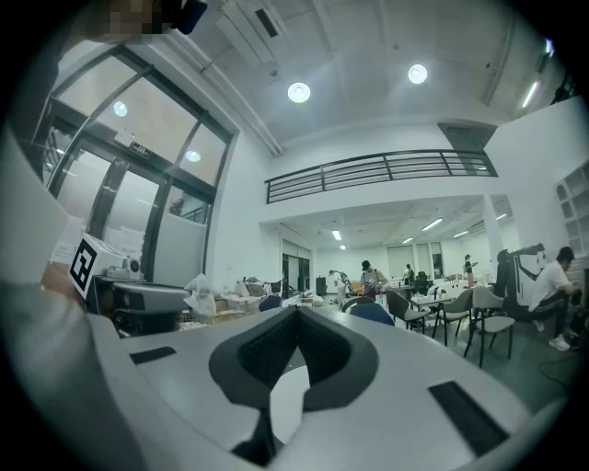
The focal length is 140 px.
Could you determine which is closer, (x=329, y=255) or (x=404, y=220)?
(x=404, y=220)

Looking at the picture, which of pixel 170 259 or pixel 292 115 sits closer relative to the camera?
pixel 170 259

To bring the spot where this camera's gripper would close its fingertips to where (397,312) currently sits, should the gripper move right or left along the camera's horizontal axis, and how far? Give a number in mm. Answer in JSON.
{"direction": "right", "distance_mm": 1574}

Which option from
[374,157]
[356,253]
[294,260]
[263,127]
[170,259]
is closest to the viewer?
[170,259]

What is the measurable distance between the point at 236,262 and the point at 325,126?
4721mm

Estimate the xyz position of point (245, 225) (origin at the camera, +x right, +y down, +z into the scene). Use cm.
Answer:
(-129.4, -21.7, 338.8)

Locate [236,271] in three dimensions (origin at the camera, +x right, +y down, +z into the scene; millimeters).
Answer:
(-1368, 850, 2947)

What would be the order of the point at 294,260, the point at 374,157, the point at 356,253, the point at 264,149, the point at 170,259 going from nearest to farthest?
the point at 170,259 < the point at 374,157 < the point at 264,149 < the point at 294,260 < the point at 356,253

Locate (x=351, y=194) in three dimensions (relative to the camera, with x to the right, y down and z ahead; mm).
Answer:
(1269, -927, 3040)

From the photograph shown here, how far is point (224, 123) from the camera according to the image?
10.180 feet

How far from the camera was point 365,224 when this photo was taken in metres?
4.46

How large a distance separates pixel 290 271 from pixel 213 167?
4.67 m

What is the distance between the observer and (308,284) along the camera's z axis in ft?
22.35

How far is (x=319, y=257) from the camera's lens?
7.30m

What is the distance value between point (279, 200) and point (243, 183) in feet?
3.66

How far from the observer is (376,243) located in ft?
22.47

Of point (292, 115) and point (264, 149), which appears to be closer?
point (292, 115)

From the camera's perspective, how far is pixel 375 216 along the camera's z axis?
4.05m

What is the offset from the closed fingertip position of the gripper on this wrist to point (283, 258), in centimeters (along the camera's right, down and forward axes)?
(-48.7, 91.9, 530.6)

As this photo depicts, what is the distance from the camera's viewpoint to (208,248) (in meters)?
2.60

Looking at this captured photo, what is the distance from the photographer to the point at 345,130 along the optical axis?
3.73 meters

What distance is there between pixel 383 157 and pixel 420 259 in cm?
616.1

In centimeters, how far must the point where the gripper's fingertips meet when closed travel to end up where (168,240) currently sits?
313.7

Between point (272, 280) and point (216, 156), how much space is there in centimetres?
393.7

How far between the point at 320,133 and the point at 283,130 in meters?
1.21

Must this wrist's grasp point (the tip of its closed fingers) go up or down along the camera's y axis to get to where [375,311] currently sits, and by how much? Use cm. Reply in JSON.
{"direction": "down", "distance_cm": 74.4}

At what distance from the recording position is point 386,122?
322.3 cm
